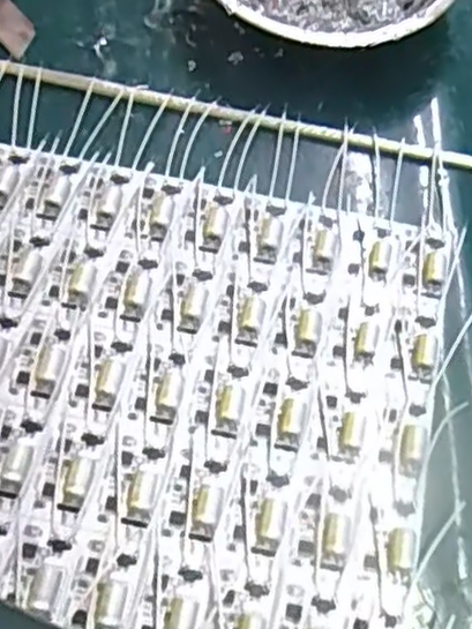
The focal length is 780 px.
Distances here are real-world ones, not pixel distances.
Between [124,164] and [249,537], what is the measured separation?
15.7 centimetres

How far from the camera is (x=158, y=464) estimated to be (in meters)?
0.29

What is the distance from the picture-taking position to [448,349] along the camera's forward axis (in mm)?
302

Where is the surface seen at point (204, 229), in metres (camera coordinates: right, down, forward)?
(-0.013, -0.035, 0.321)

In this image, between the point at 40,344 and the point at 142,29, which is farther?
the point at 142,29

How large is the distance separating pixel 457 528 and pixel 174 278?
0.14 metres

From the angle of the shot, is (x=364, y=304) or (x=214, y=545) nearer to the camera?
(x=214, y=545)

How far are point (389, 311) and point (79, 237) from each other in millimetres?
129

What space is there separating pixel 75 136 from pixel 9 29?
0.246 feet

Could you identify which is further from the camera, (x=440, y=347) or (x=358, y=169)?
(x=358, y=169)

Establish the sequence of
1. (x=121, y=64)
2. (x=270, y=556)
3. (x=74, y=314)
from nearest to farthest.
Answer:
(x=270, y=556) → (x=74, y=314) → (x=121, y=64)

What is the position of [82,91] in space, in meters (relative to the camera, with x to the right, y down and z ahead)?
(-0.070, -0.100, 0.348)

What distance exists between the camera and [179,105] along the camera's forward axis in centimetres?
34.2

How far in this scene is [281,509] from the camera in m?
0.28

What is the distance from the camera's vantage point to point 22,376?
0.30m

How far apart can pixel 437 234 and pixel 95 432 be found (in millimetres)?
156

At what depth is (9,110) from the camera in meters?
0.35

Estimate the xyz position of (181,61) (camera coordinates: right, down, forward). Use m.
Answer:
(-0.026, -0.118, 0.357)

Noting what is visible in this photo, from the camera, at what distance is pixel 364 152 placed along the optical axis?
337 mm

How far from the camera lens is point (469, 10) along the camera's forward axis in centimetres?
36.5

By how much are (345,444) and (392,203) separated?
0.339 ft

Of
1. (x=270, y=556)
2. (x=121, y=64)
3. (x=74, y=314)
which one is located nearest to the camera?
(x=270, y=556)

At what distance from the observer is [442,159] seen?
33.1cm
